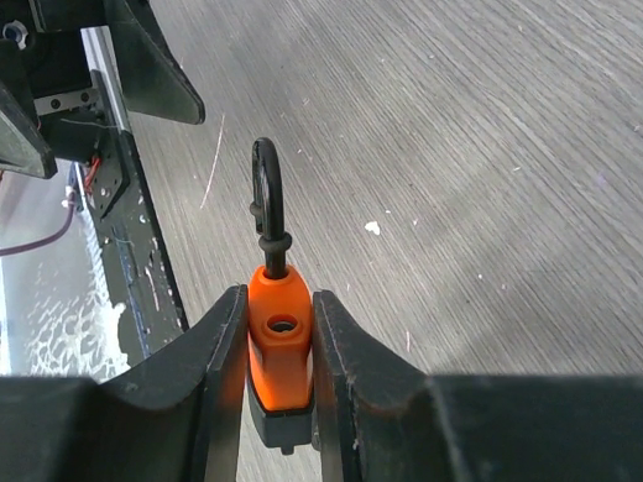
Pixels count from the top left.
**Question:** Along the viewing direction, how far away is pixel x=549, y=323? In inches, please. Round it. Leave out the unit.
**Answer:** 8

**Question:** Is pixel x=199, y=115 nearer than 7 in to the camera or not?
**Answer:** no

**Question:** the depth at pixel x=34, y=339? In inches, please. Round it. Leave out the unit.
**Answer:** 26

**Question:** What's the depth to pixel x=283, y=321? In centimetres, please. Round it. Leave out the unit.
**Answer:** 14

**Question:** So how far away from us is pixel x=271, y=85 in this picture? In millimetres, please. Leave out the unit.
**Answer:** 351

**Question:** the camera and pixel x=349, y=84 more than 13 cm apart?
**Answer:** yes

